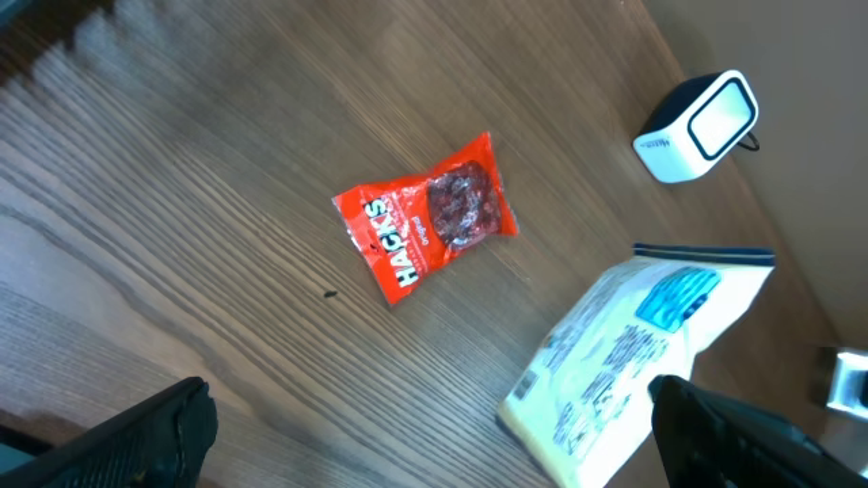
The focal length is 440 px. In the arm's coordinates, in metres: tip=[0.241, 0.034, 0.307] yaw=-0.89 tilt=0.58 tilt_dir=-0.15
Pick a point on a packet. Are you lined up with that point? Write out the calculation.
Packet: at (421, 216)
Where the gripper would land: (273, 256)
Error right in the image ≈ 0.127 m
Error up in the image ≈ 0.036 m
Image right, in the arm's axes = (cos(yaw), sin(yaw)) = (cos(-0.89), sin(-0.89)) = (0.629, -0.777)
Image up, in the arm's axes = (-sin(yaw), cos(yaw)) = (0.777, 0.629)
Move = error right × image right + error up × image up = 0.127 × (0.629, -0.777) + 0.036 × (0.777, 0.629) = (0.108, -0.076) m
Target = tip + move = (0.241, 0.034) + (0.108, -0.076) = (0.349, -0.042) m
Distance to move = √(0.108² + (-0.076)²) = 0.132 m
Lined up (within 0.02 m)? 0.132 ≥ 0.02, so no
